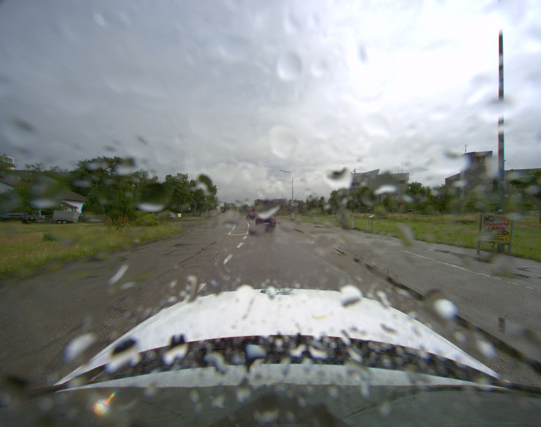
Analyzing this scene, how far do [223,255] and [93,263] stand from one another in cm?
440

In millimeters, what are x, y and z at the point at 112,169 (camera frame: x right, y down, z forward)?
(-52650, -13793, 65886)

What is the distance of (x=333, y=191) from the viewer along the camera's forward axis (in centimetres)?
5100

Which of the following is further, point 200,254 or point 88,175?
point 88,175

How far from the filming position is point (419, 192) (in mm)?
27175

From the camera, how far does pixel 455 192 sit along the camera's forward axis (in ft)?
122

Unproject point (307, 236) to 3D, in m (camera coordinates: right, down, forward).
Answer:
(2.08, 1.45, 12.51)

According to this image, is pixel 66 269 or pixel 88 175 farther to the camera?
pixel 88 175

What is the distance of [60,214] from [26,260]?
37.2 metres

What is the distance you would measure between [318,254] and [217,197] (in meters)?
75.2

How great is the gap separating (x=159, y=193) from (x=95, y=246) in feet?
118

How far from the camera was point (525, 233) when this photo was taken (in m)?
11.6

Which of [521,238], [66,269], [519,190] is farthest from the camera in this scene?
[519,190]

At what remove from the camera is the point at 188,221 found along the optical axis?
39.5m

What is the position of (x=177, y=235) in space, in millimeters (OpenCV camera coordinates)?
(-7295, 1691, 15269)

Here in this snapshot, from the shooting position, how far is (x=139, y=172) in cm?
7365

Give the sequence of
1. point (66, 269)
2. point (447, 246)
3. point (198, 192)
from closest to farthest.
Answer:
point (66, 269) < point (447, 246) < point (198, 192)

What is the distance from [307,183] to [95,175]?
67616mm

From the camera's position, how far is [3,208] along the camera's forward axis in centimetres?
3535

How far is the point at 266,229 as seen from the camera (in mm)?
16830

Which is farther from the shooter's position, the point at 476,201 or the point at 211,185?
the point at 211,185

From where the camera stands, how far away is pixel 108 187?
60933mm

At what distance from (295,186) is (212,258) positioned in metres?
30.0
